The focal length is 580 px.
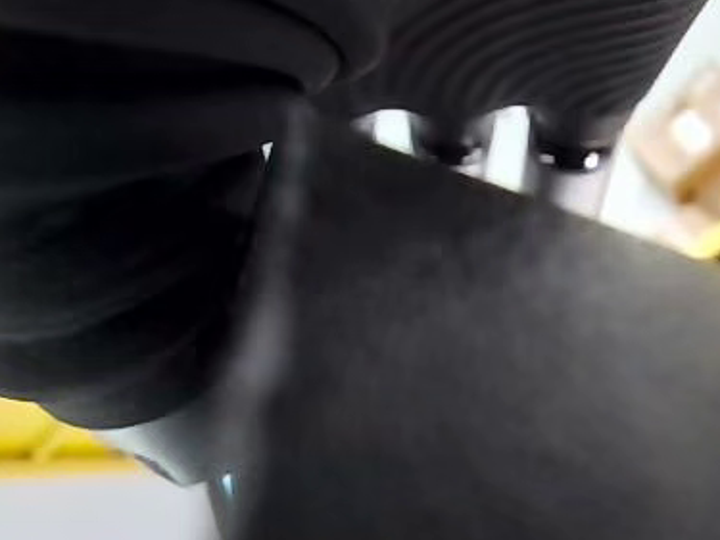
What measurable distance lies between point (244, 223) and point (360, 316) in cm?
2.2

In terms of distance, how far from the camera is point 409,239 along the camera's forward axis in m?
0.064

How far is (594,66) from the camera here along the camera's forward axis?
95 mm

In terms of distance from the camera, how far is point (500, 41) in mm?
88

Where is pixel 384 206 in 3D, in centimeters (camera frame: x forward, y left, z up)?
(6.6, -0.3, 0.7)

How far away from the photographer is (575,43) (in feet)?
0.296

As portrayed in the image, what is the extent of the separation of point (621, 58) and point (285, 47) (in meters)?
0.059

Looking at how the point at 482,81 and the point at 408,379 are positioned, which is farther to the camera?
the point at 482,81

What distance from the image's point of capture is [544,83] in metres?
0.098

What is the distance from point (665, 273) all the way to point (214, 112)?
0.056 m

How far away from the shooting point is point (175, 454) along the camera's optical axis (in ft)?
0.292

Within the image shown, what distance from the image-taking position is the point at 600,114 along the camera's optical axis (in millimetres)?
108

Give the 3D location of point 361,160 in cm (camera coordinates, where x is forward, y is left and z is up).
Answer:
(7.0, 0.0, 1.2)

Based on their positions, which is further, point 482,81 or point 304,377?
point 482,81

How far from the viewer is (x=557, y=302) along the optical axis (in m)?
0.064

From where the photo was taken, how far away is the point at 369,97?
9.6 centimetres

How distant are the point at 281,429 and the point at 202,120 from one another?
3.2cm

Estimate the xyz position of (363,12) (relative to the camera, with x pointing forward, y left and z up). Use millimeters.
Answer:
(65, 0, 27)

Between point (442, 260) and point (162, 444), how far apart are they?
5.4 centimetres

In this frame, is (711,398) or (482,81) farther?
(482,81)

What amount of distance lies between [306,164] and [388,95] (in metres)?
0.037
